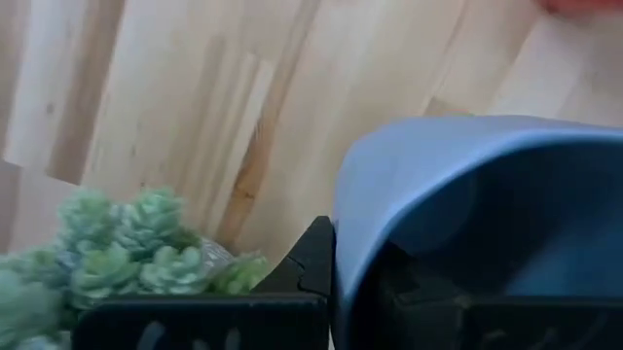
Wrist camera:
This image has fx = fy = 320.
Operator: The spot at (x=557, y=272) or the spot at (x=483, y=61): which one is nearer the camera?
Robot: the spot at (x=557, y=272)
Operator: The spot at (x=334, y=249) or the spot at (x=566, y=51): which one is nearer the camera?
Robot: the spot at (x=334, y=249)
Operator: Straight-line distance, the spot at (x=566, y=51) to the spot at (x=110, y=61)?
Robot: about 272 mm
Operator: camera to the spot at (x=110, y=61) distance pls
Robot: about 175 mm
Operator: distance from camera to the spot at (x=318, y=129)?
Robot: about 195 mm
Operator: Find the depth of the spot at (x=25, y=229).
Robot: about 196 mm
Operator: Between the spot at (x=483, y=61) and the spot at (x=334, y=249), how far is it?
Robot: about 173 mm
